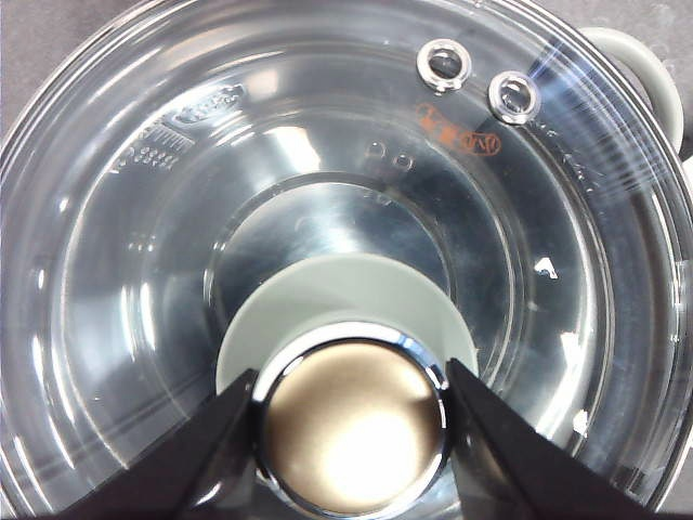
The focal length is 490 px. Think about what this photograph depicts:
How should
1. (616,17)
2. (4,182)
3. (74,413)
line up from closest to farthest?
(4,182)
(74,413)
(616,17)

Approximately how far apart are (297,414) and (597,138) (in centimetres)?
14.1

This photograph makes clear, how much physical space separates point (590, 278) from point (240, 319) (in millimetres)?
140

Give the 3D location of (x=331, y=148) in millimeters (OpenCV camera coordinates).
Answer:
(-13, -50, 223)

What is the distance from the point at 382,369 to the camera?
8.5cm

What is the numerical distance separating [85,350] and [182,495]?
0.150m

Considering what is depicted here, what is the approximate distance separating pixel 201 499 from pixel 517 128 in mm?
155

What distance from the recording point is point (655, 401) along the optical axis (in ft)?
0.566

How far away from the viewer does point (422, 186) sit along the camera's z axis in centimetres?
23.4

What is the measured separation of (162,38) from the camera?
6.12 inches

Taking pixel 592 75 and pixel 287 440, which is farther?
pixel 592 75

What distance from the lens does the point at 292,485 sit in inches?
3.08

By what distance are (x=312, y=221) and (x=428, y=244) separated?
0.061 m

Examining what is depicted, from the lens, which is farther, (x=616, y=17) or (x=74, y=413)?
(x=616, y=17)

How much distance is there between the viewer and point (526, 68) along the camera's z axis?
0.540 ft

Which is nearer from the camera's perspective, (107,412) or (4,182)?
(4,182)

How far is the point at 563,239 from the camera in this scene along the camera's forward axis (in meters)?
0.194

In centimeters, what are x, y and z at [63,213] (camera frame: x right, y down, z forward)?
(-10.1, -1.5, 16.9)

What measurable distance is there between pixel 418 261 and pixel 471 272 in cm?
2.8

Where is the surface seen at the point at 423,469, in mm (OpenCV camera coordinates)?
(10, 35, 81)

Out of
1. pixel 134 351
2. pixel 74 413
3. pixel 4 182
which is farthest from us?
pixel 134 351

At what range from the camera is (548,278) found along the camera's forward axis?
0.204 meters

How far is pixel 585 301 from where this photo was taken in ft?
0.630
